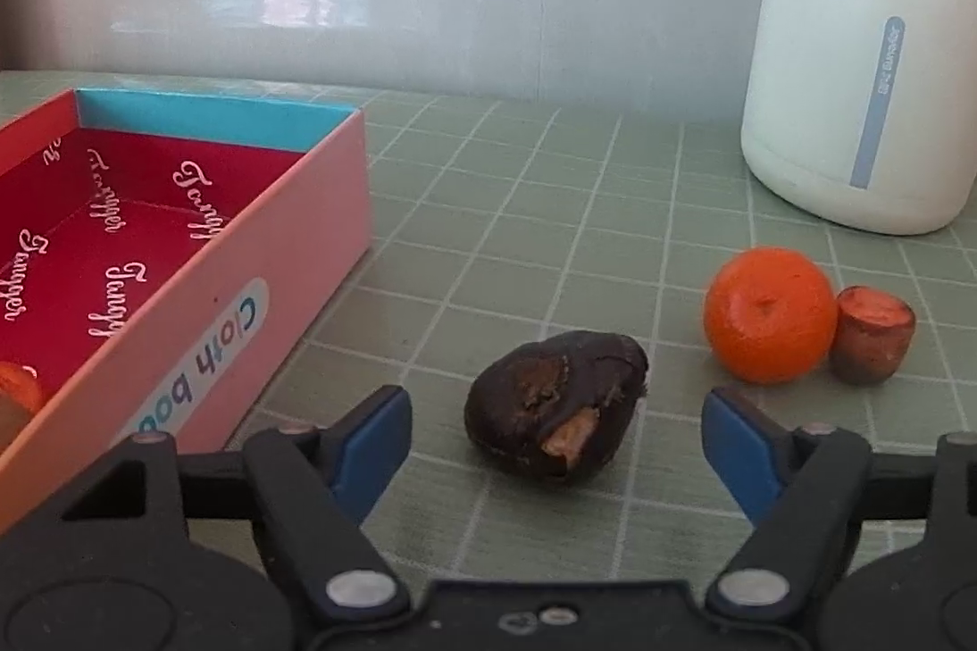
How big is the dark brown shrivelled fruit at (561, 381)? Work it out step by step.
Real size ≈ 4.0 cm
Opposite edges: (516, 475), (587, 330)
Size in pixels = √((587 - 516)² + (475 - 330)²) = 161 px
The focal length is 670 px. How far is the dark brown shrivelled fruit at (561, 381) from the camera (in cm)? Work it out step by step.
Distance from the camera = focal length × real size / size in pixels = 670 × 4.0 / 161 = 16.6 cm
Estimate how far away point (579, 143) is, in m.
0.345
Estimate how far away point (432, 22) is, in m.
0.418
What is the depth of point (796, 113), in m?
0.278
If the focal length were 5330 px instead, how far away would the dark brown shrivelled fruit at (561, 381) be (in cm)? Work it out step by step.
Distance from the camera = focal length × real size / size in pixels = 5330 × 4.0 / 161 = 132.4 cm
